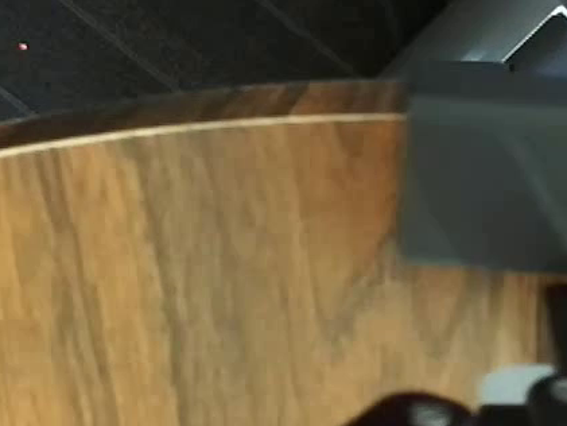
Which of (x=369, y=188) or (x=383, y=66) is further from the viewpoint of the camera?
(x=383, y=66)

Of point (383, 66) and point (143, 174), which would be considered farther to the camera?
point (383, 66)

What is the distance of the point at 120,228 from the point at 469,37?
37.99 inches

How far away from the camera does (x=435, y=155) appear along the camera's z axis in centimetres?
15.6

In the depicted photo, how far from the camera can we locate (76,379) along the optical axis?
0.602 feet

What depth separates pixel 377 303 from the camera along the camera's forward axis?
0.170m

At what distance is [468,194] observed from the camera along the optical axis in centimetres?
15.7

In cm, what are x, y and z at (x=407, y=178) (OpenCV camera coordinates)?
(2.0, -0.6, 15.8)

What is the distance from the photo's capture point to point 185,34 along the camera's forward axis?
4.031 ft

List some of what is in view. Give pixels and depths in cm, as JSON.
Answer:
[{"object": "dark edge bracket", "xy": [559, 169], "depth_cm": 15.3}]

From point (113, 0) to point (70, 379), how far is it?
109.2 cm

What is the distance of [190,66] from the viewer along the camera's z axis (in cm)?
124.2

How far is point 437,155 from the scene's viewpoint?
15.6 cm

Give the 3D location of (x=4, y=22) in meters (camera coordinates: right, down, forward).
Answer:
(-0.324, -0.226, 1.256)

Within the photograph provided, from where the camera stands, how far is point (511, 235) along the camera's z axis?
15.8 centimetres

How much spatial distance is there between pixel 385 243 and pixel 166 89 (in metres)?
1.114
